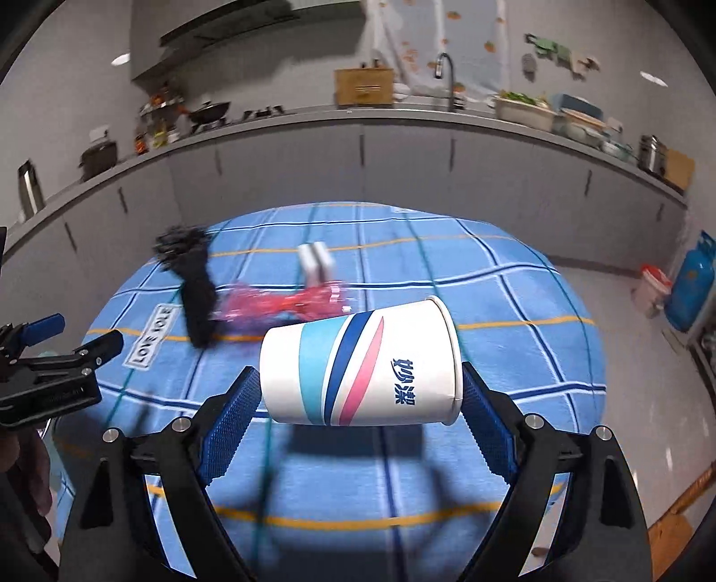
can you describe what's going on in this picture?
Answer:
a gripper is holding a white paper cup with blue and pink stripes on its side, above a table with a blue plaid cloth. there's a pink plastic package and a dark object behind it on the table, and part of another gripper shows at the left. grey cabinets and a cluttered counter line the back.
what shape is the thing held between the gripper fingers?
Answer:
a tapered cylinder
How far away from the viewer does the paper cup seen at (358, 365) sit? (Unit: cm) Leave out the unit.
Answer:
11.1
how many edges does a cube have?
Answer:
a cube has 12 edges.
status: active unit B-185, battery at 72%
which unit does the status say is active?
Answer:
the active unit is B-185.
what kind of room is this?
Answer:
it looks like a kitchen, with a long curved-looking counter along the back.
